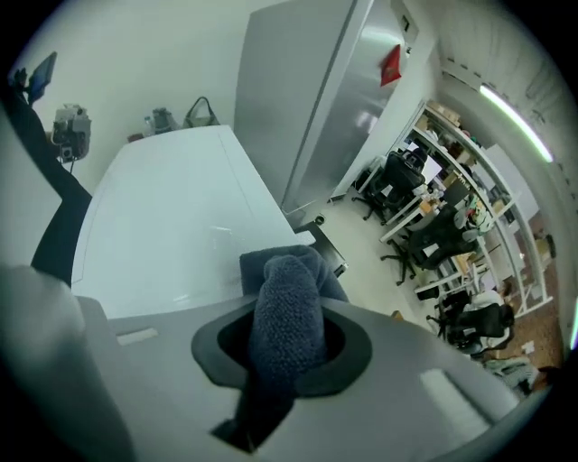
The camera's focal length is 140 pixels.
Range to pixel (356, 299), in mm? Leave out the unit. 1140
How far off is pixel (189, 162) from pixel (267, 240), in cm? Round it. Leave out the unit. 18
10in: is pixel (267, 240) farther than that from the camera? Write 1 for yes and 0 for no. 0
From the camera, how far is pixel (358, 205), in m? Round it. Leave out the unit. 1.98
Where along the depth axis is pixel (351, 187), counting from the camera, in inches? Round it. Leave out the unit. 87
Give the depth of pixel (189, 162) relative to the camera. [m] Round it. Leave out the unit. 0.18
